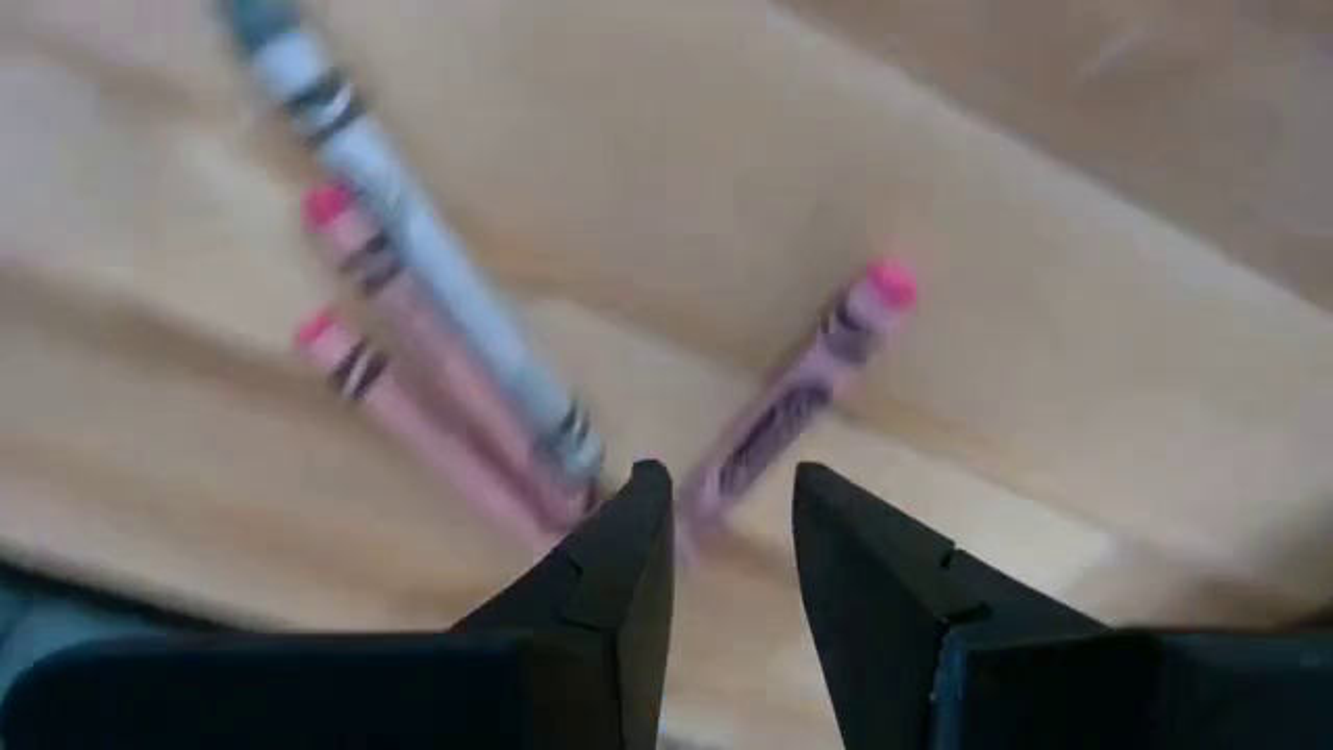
If only the right half of the picture were kept, would the pale grey-white crayon at pixel <419, 273> be cropped out? -> yes
If you cut out the separate pink crayon at pixel <802, 386> and the pale grey-white crayon at pixel <419, 273> and pasted them in a row reversing their left-to-right order, which would be leftmost, the separate pink crayon at pixel <802, 386> or the pale grey-white crayon at pixel <419, 273>? -> the separate pink crayon
